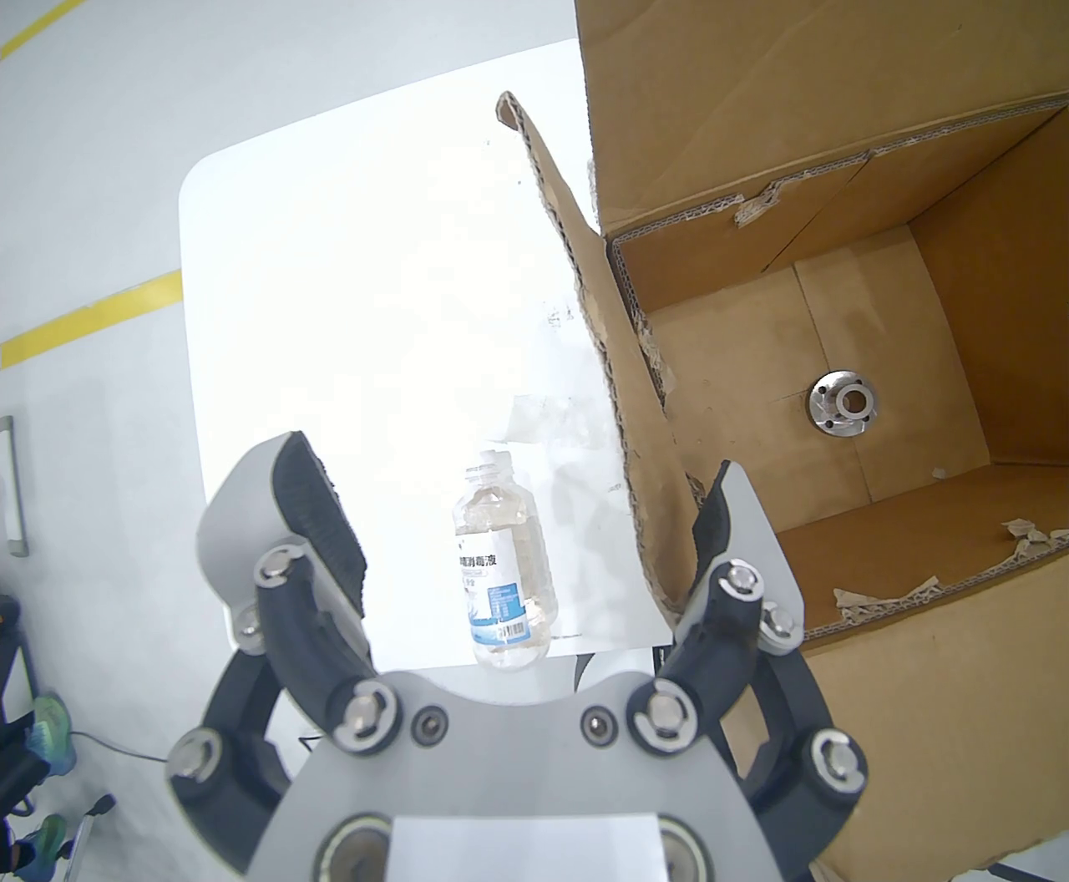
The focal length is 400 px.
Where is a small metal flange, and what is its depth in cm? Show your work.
Location: (843, 402)
Endpoints: (837, 371), (846, 437)
Span in pixels = √((846 − 837)² + (437 − 371)²) = 67 px
Real span ≈ 5.6 cm
Distance from the camera = focal length × real span ÷ span in pixels = 400 × 5.6 ÷ 67 = 33.4 cm
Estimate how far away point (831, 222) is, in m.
0.271
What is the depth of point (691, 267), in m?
0.282
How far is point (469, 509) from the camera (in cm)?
33.1
